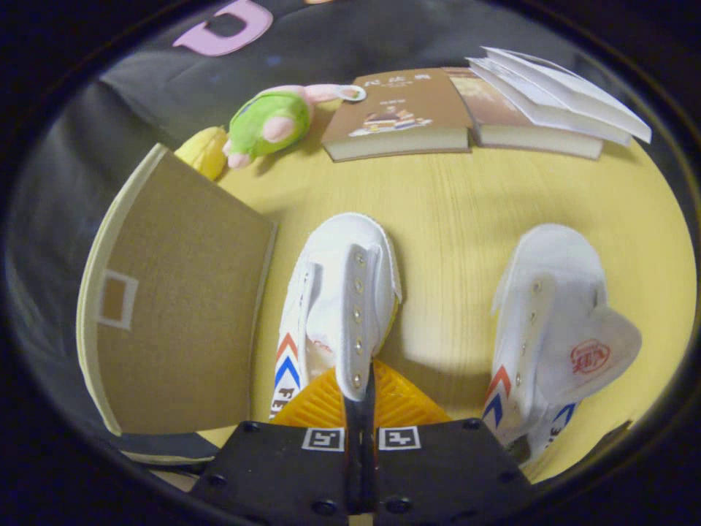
Compute the norm of the vector from the point at <232, 162> to the point at <317, 170>. I need it in cm. Number only.
=> 14
Tell me which of the point at <219, 130> and the point at <297, 186> sits nearer to the lens.
=> point at <297, 186>
Am I right that the point at <232, 162> is closer to the camera than the point at <357, 305>, or not? (yes/no)
=> no
What's the depth of the point at <179, 299> in this frame (cm)? Number only.
=> 15
